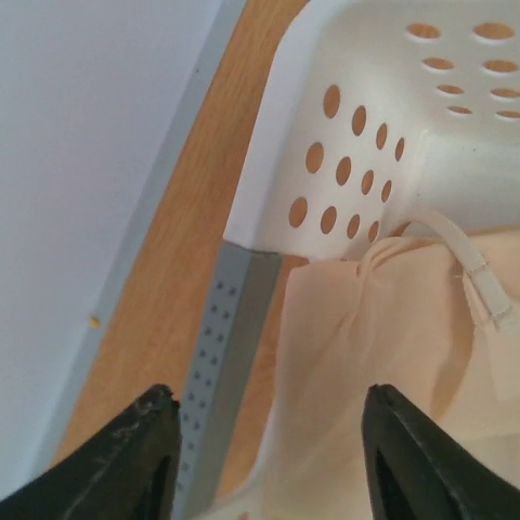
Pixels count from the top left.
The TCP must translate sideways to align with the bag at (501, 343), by 6.7 centimeters to the right.
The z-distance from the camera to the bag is 12.4 centimeters.
